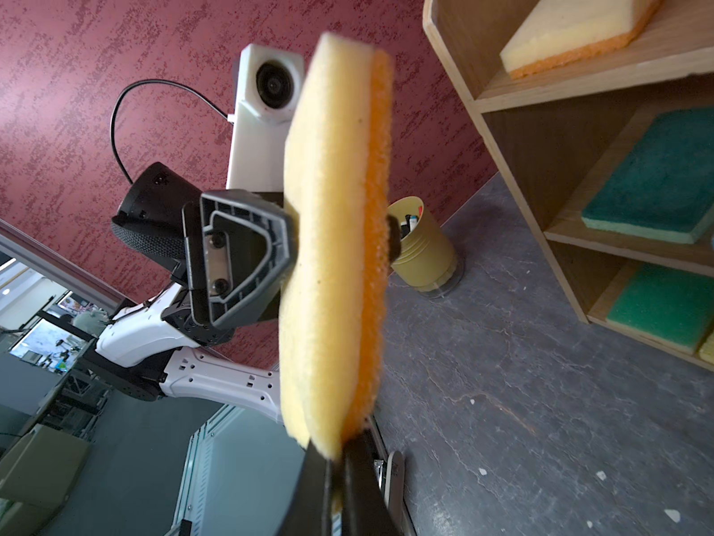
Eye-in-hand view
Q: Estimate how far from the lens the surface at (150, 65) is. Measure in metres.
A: 0.479 meters
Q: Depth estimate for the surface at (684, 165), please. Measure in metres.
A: 0.251 meters
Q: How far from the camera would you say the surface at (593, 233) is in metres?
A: 0.286 meters
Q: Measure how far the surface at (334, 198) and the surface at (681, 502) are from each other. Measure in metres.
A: 0.410 meters
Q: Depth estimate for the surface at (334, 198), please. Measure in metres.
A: 0.077 meters
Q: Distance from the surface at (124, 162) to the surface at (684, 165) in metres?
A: 0.750 meters
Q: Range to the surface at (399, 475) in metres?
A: 0.435 meters
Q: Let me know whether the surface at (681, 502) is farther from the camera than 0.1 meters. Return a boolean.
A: true
